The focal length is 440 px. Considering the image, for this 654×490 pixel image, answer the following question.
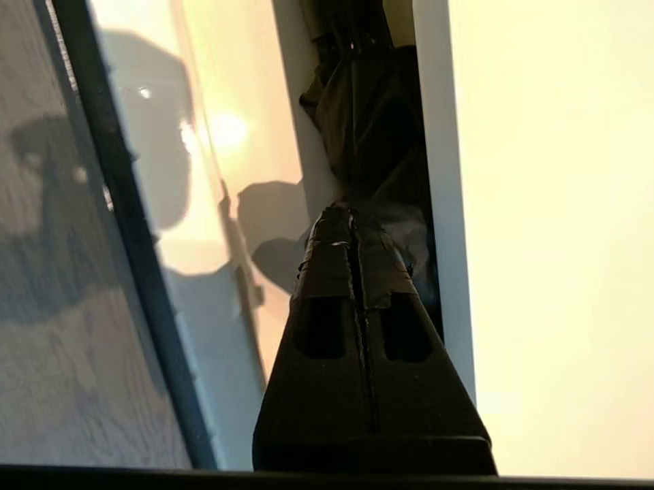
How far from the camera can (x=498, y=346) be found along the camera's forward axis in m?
0.179

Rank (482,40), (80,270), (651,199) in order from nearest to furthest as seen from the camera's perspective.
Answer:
(482,40) < (651,199) < (80,270)

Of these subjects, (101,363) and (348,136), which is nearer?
(348,136)

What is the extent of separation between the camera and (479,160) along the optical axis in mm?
151

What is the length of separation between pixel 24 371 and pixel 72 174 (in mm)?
238

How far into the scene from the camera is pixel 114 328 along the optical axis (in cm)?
52.1

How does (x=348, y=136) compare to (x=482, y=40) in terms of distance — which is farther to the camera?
(x=348, y=136)

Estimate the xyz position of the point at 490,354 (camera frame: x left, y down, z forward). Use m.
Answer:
(-0.065, 0.044, 0.178)

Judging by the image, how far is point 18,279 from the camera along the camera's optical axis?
46.9 centimetres

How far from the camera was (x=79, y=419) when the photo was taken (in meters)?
0.527

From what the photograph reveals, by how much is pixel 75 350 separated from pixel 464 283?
50.5cm

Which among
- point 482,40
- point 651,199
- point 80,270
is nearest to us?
point 482,40

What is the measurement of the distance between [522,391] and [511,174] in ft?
0.316

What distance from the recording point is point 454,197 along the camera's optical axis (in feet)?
0.510

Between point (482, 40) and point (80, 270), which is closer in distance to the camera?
point (482, 40)

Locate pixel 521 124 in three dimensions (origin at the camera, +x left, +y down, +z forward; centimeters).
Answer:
(-6.7, -4.2, 15.5)

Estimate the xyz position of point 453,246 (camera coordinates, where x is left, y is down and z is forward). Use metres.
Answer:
(-0.046, 0.001, 0.164)

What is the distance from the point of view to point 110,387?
53.4 centimetres

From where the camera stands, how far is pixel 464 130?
0.479ft

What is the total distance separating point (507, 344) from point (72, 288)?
1.585 feet

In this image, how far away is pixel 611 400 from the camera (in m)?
0.220

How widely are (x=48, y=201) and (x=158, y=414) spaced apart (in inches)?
11.94

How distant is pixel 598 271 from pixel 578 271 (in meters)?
0.012
